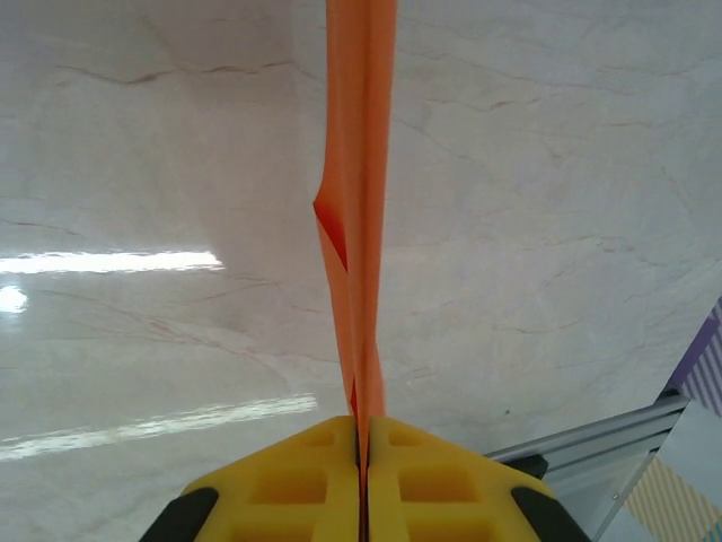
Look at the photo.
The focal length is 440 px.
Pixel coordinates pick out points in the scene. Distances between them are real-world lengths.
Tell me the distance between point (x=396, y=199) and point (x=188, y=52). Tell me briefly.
Between point (x=396, y=199) and point (x=188, y=52), the distance is 0.097 m.

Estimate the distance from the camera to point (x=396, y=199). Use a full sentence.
The estimated depth of point (x=396, y=199) from the camera is 0.194 m.

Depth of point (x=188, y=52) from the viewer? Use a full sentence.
Seen from the camera, point (x=188, y=52) lies at a depth of 0.136 m.

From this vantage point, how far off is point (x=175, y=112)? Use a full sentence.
The estimated depth of point (x=175, y=112) from the camera is 0.142 m.

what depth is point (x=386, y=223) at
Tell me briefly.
The camera is separated from point (x=386, y=223) by 0.198 m.

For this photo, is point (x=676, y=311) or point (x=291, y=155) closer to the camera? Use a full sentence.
Of point (x=676, y=311) and point (x=291, y=155), the lower depth value goes to point (x=291, y=155).

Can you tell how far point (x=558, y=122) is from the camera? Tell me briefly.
By my estimate, point (x=558, y=122) is 0.212 m from the camera.

